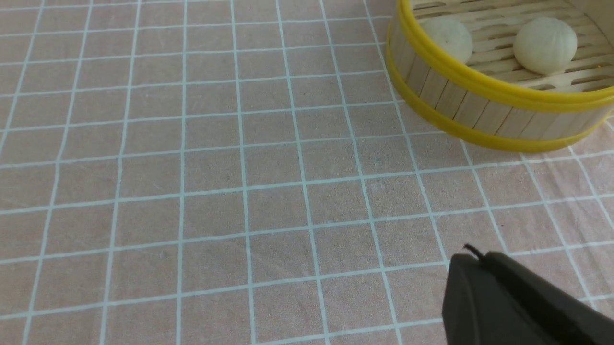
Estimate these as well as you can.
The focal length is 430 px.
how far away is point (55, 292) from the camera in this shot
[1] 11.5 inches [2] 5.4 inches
1
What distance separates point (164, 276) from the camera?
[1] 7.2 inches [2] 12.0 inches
2
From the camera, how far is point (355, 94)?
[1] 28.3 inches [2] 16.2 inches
2
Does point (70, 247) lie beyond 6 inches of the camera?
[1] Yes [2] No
1
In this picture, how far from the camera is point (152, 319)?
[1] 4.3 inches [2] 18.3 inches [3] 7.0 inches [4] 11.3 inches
4
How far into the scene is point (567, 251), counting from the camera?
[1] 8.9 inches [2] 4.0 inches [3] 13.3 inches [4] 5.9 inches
3
